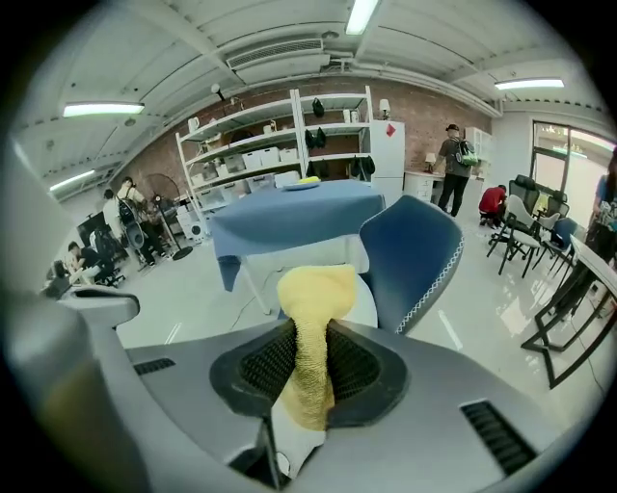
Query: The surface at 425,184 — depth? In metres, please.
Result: 2.156 m
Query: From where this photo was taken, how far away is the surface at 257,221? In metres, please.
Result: 0.610 m
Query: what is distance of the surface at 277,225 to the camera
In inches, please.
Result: 24.4 in
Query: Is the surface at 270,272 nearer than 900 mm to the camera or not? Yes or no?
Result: no
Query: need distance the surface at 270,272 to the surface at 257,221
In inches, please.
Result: 37.6 in
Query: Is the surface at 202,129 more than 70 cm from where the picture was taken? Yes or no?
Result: yes
